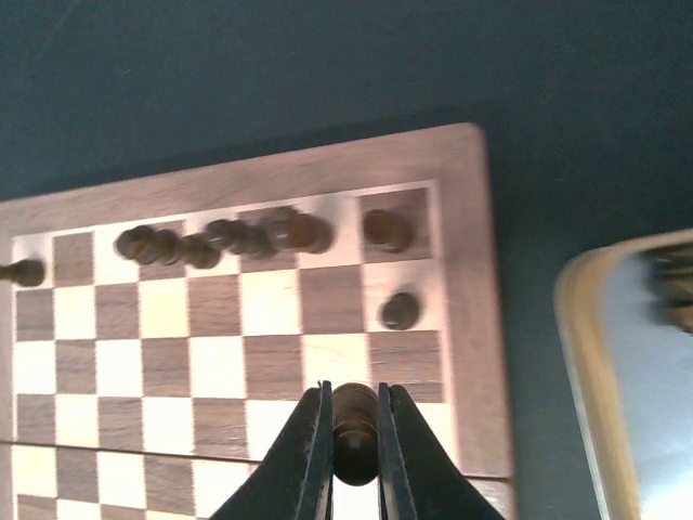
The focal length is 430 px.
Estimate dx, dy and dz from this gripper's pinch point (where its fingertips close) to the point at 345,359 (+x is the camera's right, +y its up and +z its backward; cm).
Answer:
(-0.1, -0.9, -8.9)

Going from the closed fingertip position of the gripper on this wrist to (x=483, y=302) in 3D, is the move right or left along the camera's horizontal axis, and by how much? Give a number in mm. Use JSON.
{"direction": "right", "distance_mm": 54}

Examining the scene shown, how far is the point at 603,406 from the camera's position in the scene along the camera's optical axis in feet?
0.436

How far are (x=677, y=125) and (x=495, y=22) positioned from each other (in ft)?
0.293

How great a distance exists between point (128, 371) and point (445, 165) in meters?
0.189

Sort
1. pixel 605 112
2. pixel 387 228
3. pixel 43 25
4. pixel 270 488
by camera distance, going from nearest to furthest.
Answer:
pixel 270 488, pixel 387 228, pixel 605 112, pixel 43 25

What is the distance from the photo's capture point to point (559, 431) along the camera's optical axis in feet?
0.589

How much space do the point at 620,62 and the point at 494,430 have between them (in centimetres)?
16.3

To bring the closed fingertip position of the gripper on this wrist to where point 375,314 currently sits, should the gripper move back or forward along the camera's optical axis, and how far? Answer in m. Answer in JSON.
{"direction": "forward", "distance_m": 0.086}

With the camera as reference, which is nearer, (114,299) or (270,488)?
(270,488)

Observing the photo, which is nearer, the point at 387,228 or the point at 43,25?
the point at 387,228

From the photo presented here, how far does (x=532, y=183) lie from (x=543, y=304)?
0.176 ft

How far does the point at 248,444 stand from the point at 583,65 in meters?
0.228

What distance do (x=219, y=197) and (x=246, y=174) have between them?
18 mm

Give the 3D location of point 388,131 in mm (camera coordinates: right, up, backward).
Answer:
(23, 64, -209)

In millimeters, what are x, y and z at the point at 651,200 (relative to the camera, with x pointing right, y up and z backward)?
(128, 25, -173)

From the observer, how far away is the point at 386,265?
18.1cm

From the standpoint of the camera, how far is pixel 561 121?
18.5cm

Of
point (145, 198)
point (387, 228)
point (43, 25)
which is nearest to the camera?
point (387, 228)

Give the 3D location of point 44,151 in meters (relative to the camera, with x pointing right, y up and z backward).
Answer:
(-0.199, 0.074, -0.280)

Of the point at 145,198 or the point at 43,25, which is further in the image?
the point at 43,25

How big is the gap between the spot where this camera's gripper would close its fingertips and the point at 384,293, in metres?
0.089

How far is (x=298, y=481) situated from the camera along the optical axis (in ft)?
0.186

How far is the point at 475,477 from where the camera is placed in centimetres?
16.7

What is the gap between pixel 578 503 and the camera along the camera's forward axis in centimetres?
17.6

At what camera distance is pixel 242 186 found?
0.205m

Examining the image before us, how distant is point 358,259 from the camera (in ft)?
0.608
